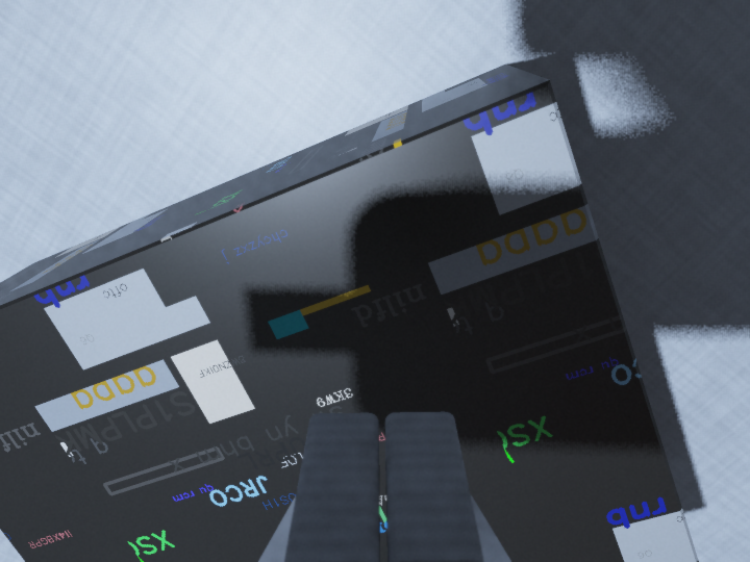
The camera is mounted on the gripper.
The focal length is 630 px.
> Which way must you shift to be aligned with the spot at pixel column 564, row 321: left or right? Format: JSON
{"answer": "right"}
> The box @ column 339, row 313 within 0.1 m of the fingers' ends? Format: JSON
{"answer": true}
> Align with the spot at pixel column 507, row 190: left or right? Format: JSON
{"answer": "right"}
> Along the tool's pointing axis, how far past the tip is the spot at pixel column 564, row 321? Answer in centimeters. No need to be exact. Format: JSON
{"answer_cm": 5}
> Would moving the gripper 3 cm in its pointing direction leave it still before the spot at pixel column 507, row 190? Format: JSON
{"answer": true}
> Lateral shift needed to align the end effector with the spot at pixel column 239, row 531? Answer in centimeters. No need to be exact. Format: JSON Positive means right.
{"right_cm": -4}
